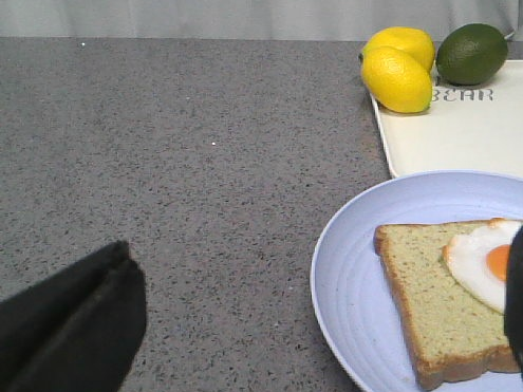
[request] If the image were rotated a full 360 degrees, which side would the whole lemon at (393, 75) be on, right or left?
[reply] Right.
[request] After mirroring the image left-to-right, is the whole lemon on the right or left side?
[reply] Left.
